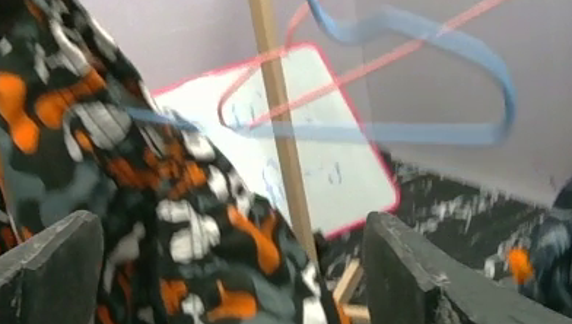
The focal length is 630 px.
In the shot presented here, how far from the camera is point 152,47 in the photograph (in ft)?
3.095

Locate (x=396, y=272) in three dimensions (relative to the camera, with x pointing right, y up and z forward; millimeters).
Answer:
(20, -20, 114)

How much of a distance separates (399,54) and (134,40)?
45.1cm

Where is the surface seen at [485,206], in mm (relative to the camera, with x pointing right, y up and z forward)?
(298, -66, 961)

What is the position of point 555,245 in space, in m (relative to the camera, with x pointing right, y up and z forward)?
(0.262, -0.082, 0.627)

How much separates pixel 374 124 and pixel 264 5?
672 mm

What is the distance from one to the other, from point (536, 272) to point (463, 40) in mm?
463

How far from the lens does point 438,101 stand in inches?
42.14

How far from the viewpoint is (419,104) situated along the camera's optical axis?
1.107 metres

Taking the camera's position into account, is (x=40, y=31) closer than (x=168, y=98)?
Yes

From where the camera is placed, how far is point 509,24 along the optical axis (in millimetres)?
906

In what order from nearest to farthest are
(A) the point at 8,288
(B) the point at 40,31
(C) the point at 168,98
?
1. (A) the point at 8,288
2. (B) the point at 40,31
3. (C) the point at 168,98

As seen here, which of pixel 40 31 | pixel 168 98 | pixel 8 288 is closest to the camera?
pixel 8 288

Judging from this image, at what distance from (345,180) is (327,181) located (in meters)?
0.026

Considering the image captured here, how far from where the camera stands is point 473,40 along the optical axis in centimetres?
96.7

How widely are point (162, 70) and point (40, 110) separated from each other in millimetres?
619

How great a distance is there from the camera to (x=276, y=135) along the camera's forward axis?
2.045 ft

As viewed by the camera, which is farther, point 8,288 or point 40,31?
point 40,31

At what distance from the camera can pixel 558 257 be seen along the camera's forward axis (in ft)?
2.032

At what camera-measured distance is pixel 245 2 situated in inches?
39.77

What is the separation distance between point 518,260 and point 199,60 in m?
0.550

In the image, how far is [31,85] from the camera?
0.356 m
